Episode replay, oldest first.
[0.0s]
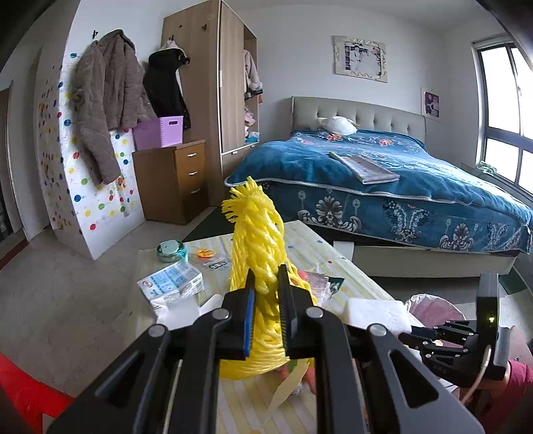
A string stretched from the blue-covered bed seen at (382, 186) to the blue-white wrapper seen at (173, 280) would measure 625 mm.
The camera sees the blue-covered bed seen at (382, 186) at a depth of 569 mm.
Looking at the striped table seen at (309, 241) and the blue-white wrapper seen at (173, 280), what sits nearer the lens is the blue-white wrapper.
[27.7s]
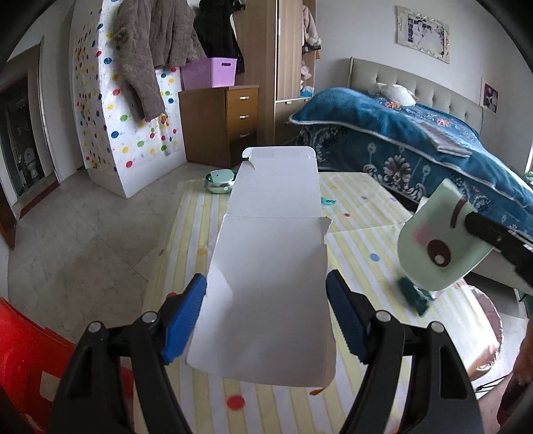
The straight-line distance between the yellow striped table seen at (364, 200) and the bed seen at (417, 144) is 293 mm.
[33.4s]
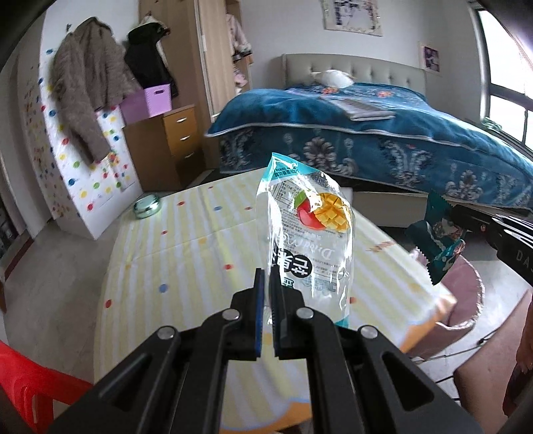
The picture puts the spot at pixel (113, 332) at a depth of 180 mm.
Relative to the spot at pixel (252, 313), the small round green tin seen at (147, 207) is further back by 302 mm.
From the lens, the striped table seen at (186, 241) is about 313 mm away.
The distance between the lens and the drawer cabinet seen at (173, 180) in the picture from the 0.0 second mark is 1315 mm.
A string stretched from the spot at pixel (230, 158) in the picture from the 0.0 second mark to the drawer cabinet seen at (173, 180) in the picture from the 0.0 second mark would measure 601 mm.
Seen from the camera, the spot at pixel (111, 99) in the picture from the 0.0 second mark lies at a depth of 839 mm.
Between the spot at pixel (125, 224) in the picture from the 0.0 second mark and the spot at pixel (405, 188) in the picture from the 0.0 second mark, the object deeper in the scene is the spot at pixel (125, 224) in the picture from the 0.0 second mark.
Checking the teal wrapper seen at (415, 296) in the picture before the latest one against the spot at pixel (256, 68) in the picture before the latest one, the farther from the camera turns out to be the spot at pixel (256, 68) in the picture before the latest one.
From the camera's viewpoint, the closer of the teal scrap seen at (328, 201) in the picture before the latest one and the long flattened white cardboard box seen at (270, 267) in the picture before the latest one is the long flattened white cardboard box.
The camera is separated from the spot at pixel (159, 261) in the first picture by 419 mm.
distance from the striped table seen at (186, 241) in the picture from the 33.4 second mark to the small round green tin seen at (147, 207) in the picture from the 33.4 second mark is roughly 155 mm
